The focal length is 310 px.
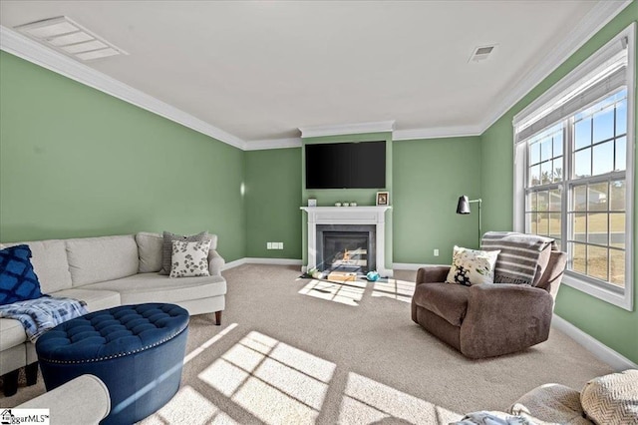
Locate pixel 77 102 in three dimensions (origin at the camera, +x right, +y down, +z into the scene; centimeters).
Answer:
(-243, -111, 314)

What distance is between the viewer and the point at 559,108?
282 centimetres

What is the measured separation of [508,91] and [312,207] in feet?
10.8

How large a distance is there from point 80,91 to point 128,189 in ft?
3.65

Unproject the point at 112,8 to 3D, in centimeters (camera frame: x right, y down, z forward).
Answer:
(-149, -147, 225)

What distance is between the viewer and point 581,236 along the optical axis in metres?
2.71

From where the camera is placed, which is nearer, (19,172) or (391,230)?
(19,172)

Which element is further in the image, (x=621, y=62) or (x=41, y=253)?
(x=41, y=253)

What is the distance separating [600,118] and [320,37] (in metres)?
2.33

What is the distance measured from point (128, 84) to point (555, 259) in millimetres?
4527

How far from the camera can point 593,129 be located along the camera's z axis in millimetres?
2537

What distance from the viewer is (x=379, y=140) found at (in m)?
5.23

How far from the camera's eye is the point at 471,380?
6.59ft

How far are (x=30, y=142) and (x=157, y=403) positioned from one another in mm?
2538

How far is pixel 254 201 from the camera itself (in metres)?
6.39

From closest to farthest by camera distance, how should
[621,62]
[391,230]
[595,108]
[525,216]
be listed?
[621,62], [595,108], [525,216], [391,230]

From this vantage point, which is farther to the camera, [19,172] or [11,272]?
[19,172]

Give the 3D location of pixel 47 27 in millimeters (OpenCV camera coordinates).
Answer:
(-2123, -1445, 2438)

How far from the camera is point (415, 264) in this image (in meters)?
5.66

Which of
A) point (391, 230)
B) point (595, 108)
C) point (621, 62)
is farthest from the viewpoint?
point (391, 230)

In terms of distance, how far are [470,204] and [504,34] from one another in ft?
10.9

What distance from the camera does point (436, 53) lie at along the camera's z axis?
290 cm

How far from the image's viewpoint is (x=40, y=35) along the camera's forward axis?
255cm
